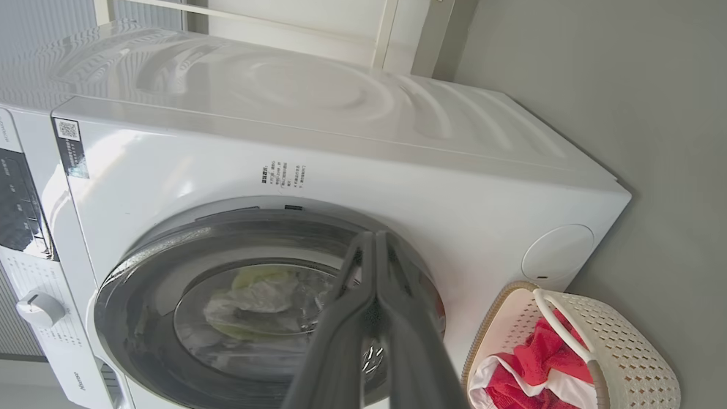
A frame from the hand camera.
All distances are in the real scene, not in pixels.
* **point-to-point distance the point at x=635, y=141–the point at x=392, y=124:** 317 mm.
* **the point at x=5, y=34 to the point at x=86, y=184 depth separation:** 527 mm.
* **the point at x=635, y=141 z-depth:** 454 mm.
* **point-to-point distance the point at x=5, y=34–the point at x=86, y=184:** 964 mm.
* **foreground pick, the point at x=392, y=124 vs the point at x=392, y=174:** The point at x=392, y=174.
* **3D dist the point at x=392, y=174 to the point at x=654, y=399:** 351 mm.
